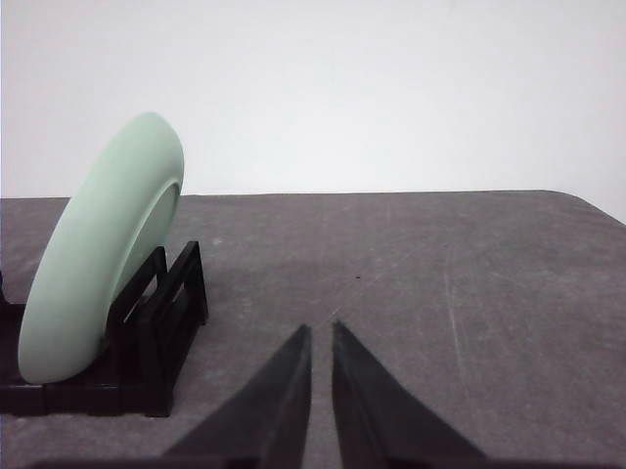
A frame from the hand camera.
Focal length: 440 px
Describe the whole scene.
A pale green, rounded plate leans in a black slotted rack on the left side of a dark, brownish-grey tabletop. The rest of the surface is mostly empty, with faint marks on it, and the background is plain and pale. A blurred dark shape, likely part of the gripper, appears at the bottom edge.
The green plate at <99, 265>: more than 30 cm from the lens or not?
no
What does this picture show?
A pale green plate stands upright in a black rack on a dark brownish surface, with a plain pale background behind it.
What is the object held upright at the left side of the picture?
It is a pale green plate.
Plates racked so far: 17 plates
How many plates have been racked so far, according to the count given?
17 plates have been racked so far.
